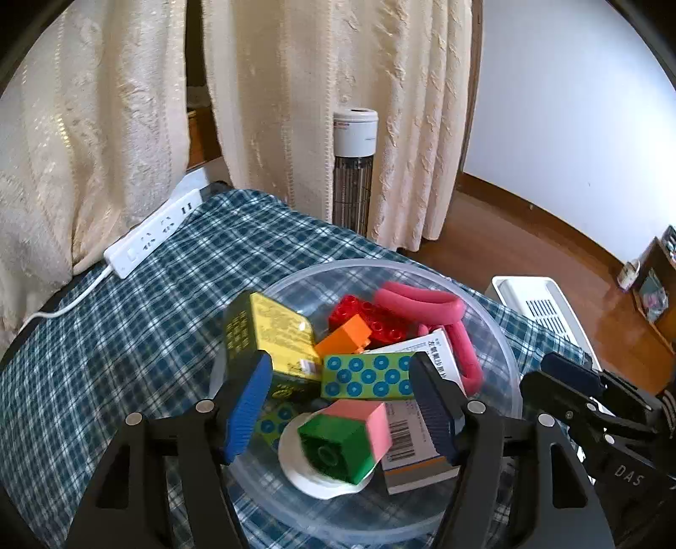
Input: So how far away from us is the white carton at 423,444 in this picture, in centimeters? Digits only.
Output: 13.3
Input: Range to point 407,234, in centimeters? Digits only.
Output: 130.0
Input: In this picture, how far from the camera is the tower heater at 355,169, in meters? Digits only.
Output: 0.534
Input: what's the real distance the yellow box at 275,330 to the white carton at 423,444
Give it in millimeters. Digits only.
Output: 118
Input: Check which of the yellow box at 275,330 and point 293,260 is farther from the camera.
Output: point 293,260
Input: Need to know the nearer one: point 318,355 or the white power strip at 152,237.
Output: point 318,355
